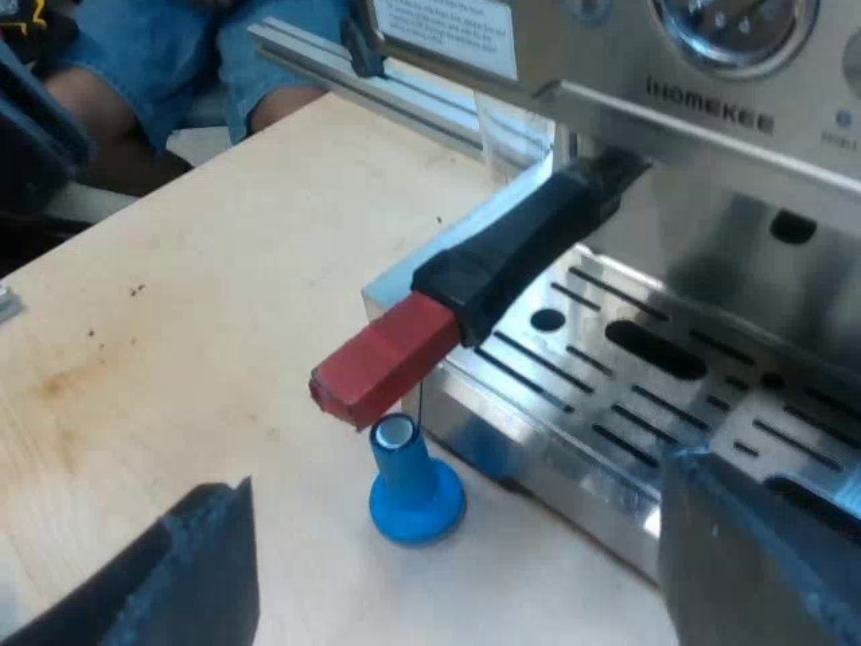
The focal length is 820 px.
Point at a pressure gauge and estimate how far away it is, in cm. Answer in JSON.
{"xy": [743, 39], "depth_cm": 20.6}
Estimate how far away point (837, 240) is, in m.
0.359
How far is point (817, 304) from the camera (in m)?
0.386
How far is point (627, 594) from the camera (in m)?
0.391
